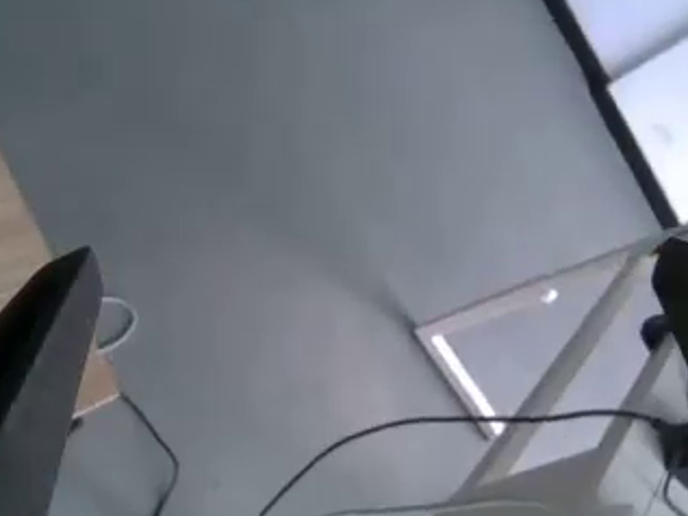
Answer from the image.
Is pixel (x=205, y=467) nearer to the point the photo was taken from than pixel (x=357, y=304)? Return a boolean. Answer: true
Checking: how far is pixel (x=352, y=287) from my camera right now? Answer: around 5.4 ft
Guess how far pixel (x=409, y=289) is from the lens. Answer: around 5.7 ft
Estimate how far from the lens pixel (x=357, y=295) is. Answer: around 5.4 ft
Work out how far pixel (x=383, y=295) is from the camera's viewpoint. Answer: around 5.5 ft
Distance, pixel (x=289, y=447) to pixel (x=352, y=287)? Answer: around 1.3 ft
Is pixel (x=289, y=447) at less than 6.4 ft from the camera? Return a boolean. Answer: true
